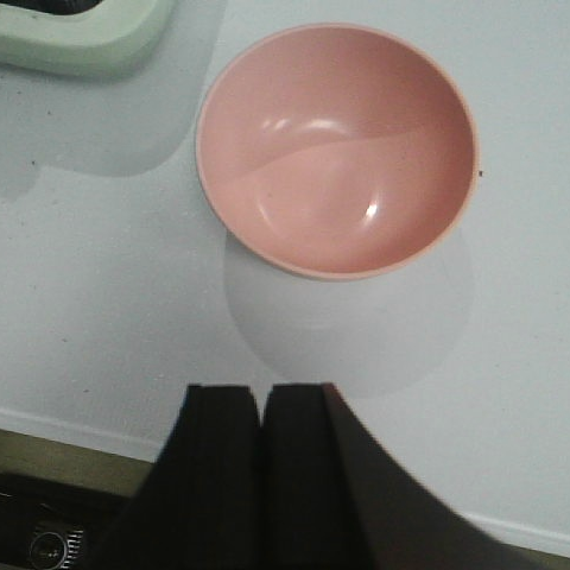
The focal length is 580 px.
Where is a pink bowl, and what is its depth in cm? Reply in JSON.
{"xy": [337, 149], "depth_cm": 31.7}
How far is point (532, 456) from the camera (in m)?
0.287
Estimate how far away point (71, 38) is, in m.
0.295
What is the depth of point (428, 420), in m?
0.292
